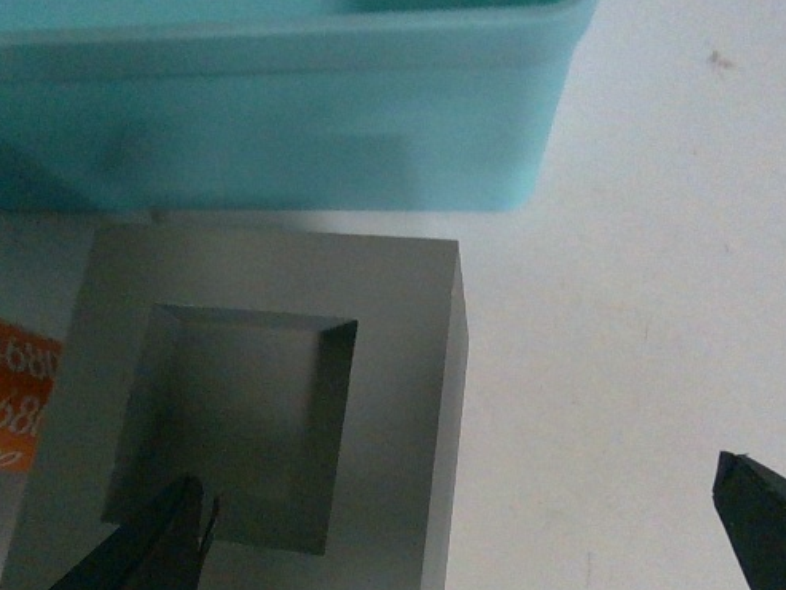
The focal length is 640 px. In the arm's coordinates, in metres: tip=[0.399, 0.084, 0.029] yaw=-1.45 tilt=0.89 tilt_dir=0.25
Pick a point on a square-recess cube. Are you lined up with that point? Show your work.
Square-recess cube: pixel (381, 428)
Where the gripper would land, going straight down: (441, 499)
Offset right in the picture ≈ -0.011 m
Offset up in the picture ≈ 0.014 m
Picture right, in the arm's axes = (cos(yaw), sin(yaw)) = (cos(-1.45), sin(-1.45)) = (0.121, -0.993)
Picture up, in the arm's axes = (-sin(yaw), cos(yaw)) = (0.993, 0.121)
Move = offset right · picture right + offset up · picture up = -0.011 · (0.121, -0.993) + 0.014 · (0.993, 0.121) = (0.013, 0.013) m
New position = tip + move = (0.399, 0.084) + (0.013, 0.013) = (0.412, 0.097) m
Distance to move = √(0.013² + 0.013²) = 0.018 m
Lined up (within 0.02 m)? 0.018 < 0.02, so yes
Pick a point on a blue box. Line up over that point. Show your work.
Blue box: pixel (224, 125)
Where the gripper would land, going straight down: (441, 499)
Offset right in the picture ≈ -0.059 m
Offset up in the picture ≈ 0.104 m
Picture right, in the arm's axes = (cos(yaw), sin(yaw)) = (cos(-1.45), sin(-1.45)) = (0.121, -0.993)
Picture up, in the arm's axes = (-sin(yaw), cos(yaw)) = (0.993, 0.121)
Move = offset right · picture right + offset up · picture up = -0.059 · (0.121, -0.993) + 0.104 · (0.993, 0.121) = (0.096, 0.071) m
New position = tip + move = (0.399, 0.084) + (0.096, 0.071) = (0.495, 0.155) m
Distance to move = √(0.096² + 0.071²) = 0.119 m
Lined up before moving (within 0.02 m)? 0.119 ≥ 0.02, so no
